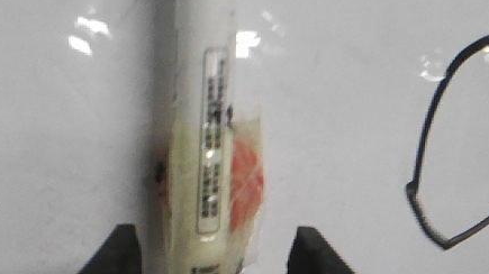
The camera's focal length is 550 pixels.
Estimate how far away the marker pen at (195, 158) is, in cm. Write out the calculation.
Actual size ~ 1.5 cm
Edge pixels: (169, 157), (231, 160)
Size in pixels = sqrt((231 - 169)**2 + (160 - 157)**2) = 62 px
Distance = focal length * actual size / size in pixels = 550 * 1.5 / 62 = 13.3 cm
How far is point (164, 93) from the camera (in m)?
0.150
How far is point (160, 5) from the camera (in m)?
0.144
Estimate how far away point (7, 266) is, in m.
0.148
